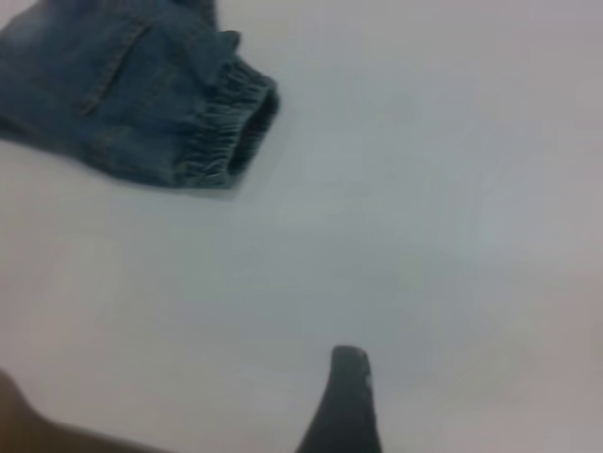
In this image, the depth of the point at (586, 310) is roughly 44.9 centimetres.
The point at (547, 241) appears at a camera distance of 48.4 centimetres.
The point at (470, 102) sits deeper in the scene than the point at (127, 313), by 13.5 centimetres.
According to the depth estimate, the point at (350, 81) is 58.9 centimetres from the camera.
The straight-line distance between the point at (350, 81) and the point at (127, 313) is 32.1 centimetres.
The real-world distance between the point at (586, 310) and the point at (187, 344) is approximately 30.8 centimetres.
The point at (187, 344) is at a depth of 42.6 centimetres.
